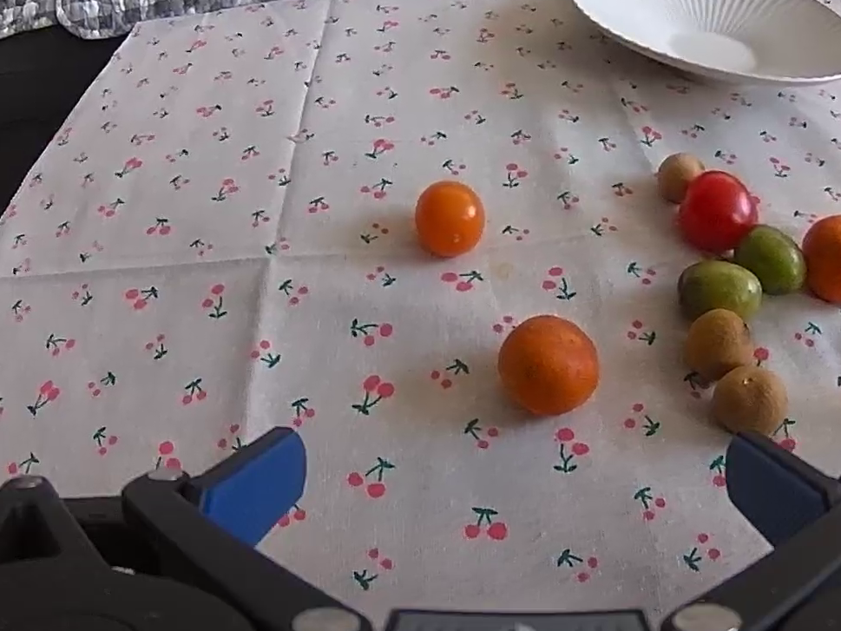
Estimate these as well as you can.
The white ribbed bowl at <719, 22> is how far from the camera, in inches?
about 18.1 in

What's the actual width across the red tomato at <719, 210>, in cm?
about 3.4 cm

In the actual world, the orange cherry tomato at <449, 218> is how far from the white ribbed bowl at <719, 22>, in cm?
about 31.5 cm

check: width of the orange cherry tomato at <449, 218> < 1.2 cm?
no

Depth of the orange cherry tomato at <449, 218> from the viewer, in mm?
about 278 mm

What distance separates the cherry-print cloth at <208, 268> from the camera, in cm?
about 27.9 cm

